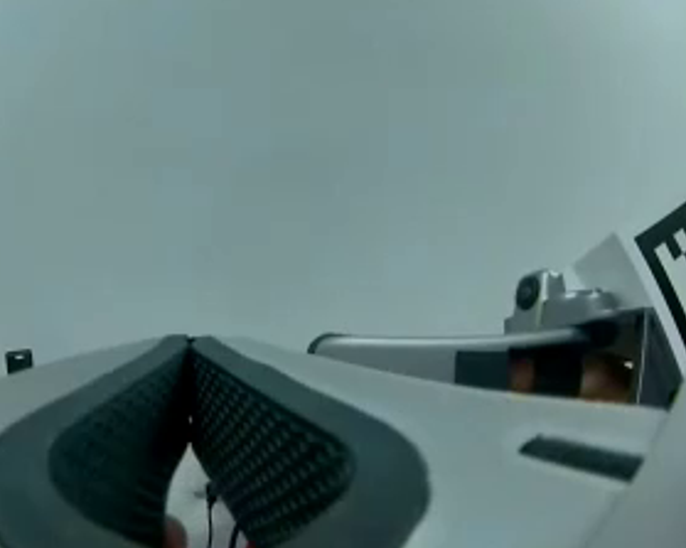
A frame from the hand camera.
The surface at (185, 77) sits 53.9 centimeters from the camera.
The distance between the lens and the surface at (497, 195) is 77.8 centimeters.
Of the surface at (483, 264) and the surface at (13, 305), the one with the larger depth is the surface at (483, 264).
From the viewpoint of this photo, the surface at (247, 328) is 70.5 centimeters away.
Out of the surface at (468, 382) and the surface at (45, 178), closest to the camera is the surface at (468, 382).
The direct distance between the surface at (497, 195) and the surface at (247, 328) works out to 55.6 centimeters.
